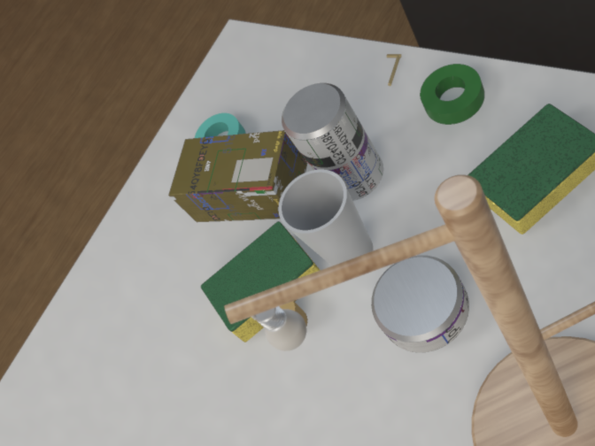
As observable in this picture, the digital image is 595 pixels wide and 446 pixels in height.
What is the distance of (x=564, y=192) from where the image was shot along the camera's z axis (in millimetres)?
724

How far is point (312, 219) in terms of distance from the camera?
0.773 meters

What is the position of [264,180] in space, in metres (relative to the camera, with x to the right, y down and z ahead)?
(-0.034, -0.044, 0.809)

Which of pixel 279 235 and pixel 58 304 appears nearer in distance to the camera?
pixel 279 235

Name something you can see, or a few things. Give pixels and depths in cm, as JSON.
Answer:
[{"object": "can", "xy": [421, 303], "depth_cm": 70.0}, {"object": "bulb", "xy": [282, 328], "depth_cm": 37.6}, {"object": "box", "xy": [235, 176], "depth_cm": 82.7}, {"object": "sponge", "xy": [257, 274], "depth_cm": 78.8}]

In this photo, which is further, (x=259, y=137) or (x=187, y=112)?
(x=187, y=112)

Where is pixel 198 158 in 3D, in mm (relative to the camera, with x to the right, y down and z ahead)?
(-106, -69, 861)

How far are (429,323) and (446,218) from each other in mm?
360

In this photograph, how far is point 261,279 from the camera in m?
0.783

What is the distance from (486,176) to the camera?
0.739m

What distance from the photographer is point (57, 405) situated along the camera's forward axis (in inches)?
33.64

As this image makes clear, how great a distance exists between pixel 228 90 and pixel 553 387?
59.6 cm

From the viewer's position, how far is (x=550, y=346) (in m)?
0.656

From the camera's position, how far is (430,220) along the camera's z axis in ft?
2.555

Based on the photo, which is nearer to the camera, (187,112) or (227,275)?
(227,275)

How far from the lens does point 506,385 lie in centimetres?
65.5

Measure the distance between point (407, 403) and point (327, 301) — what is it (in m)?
0.136

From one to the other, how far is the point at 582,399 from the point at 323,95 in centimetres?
35.4
